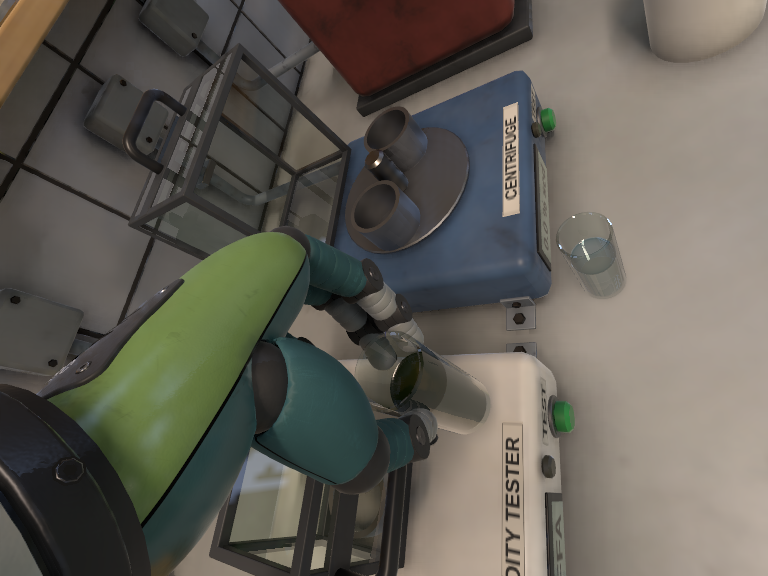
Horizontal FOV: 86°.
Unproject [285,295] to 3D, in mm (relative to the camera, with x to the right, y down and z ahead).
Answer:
(-27, 2, 113)

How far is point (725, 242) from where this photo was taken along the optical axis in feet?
0.985

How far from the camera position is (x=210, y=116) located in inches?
13.58

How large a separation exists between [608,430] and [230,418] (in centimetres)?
30.0

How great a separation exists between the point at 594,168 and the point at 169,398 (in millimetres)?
409

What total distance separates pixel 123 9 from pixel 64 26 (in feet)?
0.301

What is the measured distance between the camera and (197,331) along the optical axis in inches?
3.42

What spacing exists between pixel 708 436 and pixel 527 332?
0.454 feet

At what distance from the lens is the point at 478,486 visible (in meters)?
0.266

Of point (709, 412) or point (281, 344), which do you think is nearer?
point (281, 344)

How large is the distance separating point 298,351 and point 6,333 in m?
0.426

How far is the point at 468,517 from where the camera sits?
262 mm

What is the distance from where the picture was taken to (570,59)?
0.448 meters

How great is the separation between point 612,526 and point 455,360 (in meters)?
0.149

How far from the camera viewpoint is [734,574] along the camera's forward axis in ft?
0.772

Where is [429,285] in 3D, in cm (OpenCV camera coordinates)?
(4.0, -0.2, 36.0)

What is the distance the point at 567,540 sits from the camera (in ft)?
0.938

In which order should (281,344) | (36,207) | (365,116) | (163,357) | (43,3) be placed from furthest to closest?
(365,116) → (36,207) → (43,3) → (281,344) → (163,357)

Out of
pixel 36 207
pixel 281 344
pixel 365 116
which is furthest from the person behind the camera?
pixel 365 116

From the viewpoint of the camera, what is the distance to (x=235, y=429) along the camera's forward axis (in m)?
0.082

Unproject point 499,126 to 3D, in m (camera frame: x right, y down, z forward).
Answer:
(0.106, -0.148, 0.375)

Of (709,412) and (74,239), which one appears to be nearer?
(709,412)

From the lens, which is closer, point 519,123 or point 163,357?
point 163,357
